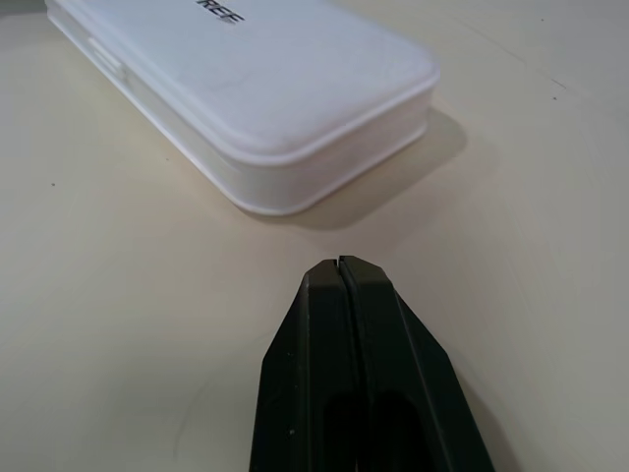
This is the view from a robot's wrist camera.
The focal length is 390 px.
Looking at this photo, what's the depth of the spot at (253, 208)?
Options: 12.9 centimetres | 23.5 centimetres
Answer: 12.9 centimetres
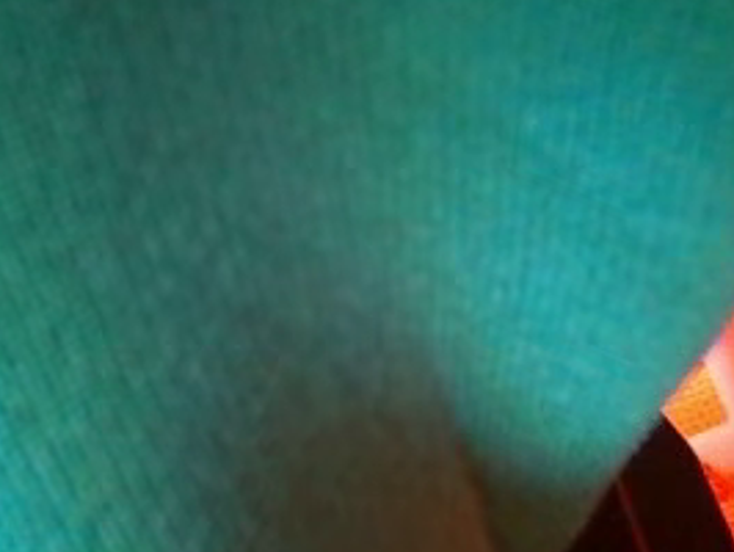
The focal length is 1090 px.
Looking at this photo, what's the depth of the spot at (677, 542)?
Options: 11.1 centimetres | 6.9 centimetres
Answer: 6.9 centimetres
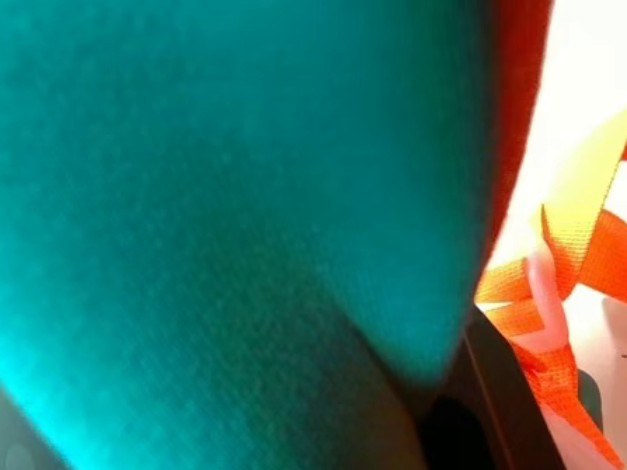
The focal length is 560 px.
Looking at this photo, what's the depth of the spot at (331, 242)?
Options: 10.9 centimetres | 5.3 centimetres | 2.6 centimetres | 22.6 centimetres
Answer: 5.3 centimetres
